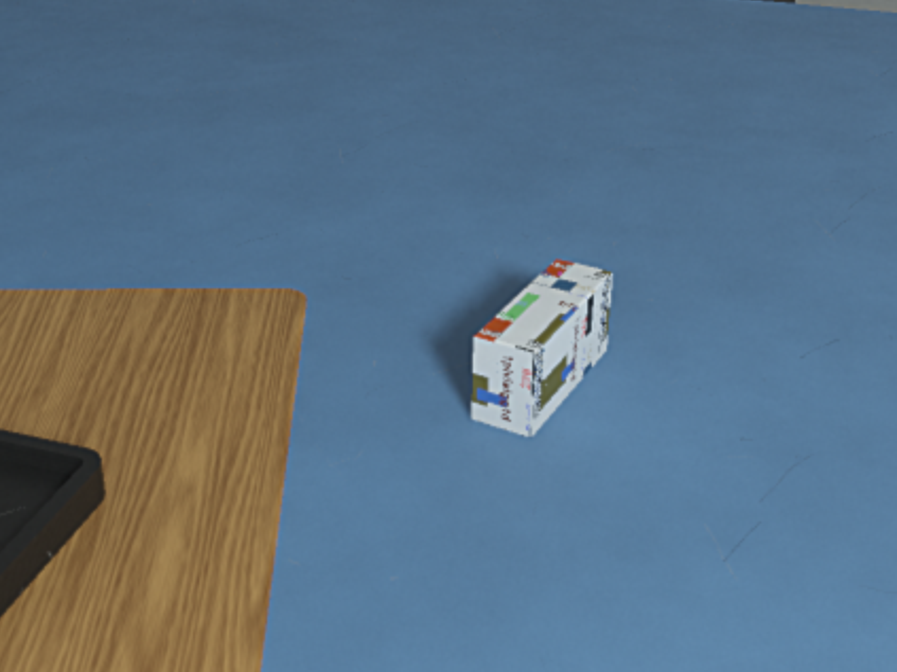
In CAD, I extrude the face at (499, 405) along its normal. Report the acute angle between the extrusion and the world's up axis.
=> about 90°
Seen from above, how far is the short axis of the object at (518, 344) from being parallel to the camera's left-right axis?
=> about 28°
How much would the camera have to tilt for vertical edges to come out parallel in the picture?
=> about 30°
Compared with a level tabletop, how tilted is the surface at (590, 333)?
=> about 90°
